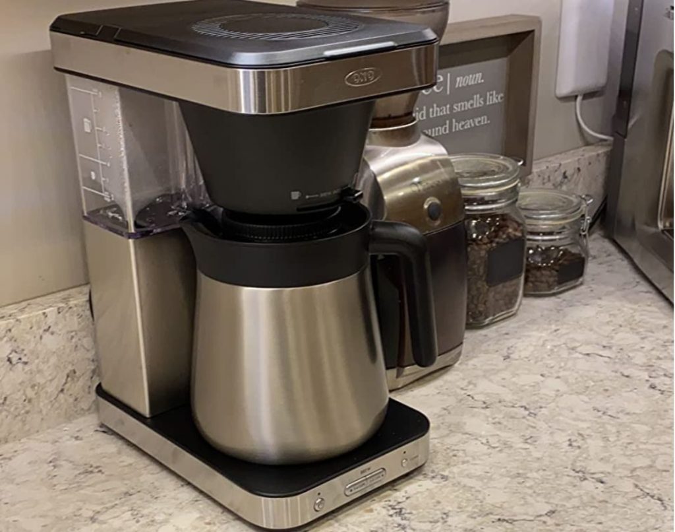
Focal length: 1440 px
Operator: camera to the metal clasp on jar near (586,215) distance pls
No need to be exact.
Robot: Approx. 1.6 metres.
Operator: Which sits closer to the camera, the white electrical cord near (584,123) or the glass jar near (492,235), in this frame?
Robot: The glass jar.
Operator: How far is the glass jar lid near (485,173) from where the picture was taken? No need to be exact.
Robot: Approx. 1.5 metres.
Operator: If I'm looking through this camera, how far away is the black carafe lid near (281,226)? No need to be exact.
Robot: Approx. 1.1 metres.
